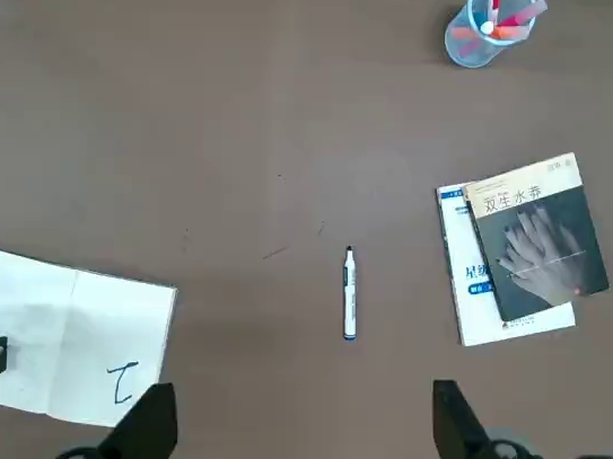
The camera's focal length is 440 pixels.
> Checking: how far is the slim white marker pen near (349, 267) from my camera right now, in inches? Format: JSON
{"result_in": 25.1}
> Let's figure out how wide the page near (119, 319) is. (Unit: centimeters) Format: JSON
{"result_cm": 13.9}
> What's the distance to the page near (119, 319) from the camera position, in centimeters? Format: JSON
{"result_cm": 61.8}
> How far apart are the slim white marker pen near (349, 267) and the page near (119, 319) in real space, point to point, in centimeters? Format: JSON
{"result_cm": 33.6}
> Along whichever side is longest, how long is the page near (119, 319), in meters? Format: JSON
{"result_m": 0.208}
